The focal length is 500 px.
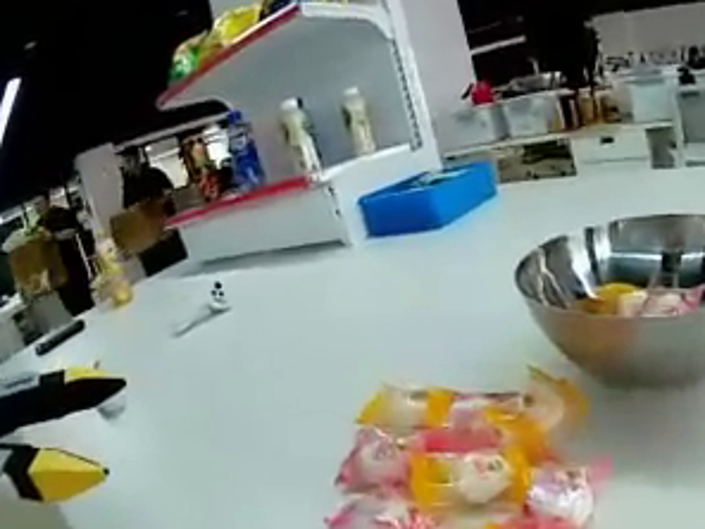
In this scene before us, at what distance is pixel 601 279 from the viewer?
368mm

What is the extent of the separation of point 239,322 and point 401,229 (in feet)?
1.308

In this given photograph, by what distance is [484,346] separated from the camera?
1.465ft

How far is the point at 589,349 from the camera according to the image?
26.4 cm

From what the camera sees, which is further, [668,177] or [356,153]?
[356,153]

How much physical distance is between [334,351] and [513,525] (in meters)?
0.346

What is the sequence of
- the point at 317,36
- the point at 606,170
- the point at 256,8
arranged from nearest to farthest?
the point at 317,36, the point at 256,8, the point at 606,170

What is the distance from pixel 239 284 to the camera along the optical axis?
1.064 meters

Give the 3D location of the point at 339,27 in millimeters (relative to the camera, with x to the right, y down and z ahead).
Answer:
(-53, -561, 1102)

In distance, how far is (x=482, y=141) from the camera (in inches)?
109.91

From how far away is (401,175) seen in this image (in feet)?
3.897

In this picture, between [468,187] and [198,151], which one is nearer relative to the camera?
[468,187]

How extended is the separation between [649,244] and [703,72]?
6.935ft

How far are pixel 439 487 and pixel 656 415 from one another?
15.1 cm

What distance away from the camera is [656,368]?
0.242 metres

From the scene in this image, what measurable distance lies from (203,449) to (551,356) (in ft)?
1.057

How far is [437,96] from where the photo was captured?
3.152 metres

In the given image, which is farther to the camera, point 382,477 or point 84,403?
point 84,403

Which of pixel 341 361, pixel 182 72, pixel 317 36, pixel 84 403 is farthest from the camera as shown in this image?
pixel 182 72

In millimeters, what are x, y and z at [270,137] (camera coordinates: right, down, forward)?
(-241, -361, 1388)

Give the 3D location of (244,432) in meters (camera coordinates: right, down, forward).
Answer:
(-0.104, 0.149, 0.436)

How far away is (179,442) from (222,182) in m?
1.095

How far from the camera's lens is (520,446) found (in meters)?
0.272
